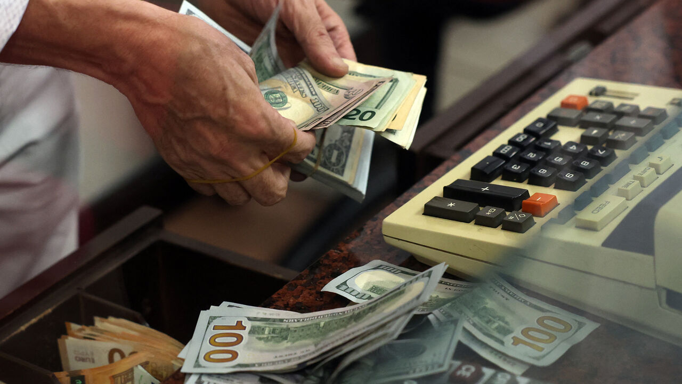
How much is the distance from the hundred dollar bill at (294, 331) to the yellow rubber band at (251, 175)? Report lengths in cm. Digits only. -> 12.6
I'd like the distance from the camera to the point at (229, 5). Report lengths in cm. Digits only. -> 68.2
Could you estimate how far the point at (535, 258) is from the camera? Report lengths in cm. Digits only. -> 46.8
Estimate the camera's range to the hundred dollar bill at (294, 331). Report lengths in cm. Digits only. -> 46.1
